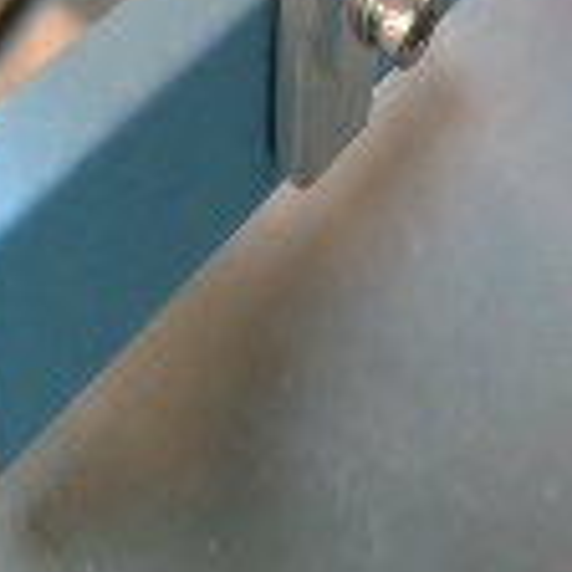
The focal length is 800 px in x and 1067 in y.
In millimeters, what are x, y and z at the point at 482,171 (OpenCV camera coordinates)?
(50, -22, 208)

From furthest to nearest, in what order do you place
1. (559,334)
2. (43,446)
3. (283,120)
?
(559,334)
(43,446)
(283,120)

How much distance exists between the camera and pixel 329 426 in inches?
6.89

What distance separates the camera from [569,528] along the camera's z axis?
0.17 m

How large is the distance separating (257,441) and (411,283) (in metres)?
0.05

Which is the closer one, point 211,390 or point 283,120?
point 283,120

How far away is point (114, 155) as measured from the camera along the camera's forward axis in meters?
0.12

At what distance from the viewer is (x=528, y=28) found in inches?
9.13

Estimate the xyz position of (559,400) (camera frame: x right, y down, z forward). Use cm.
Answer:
(6.1, 1.9, 18.4)

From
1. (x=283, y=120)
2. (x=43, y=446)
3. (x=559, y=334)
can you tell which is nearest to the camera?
(x=283, y=120)

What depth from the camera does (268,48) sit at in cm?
13.9

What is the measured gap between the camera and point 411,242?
0.20m

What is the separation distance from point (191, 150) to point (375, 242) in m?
0.07

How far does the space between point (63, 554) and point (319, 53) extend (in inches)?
3.49

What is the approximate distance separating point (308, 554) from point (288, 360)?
0.109ft

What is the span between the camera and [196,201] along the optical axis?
0.14 meters

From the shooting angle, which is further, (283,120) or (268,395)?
(268,395)

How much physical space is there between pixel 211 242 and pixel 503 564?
0.254 ft

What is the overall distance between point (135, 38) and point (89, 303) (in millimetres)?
33

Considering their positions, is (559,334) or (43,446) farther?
(559,334)

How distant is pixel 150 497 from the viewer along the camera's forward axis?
0.540ft

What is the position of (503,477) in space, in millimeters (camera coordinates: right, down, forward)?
(46, 31, 175)

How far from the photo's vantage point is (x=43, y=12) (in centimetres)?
21.5
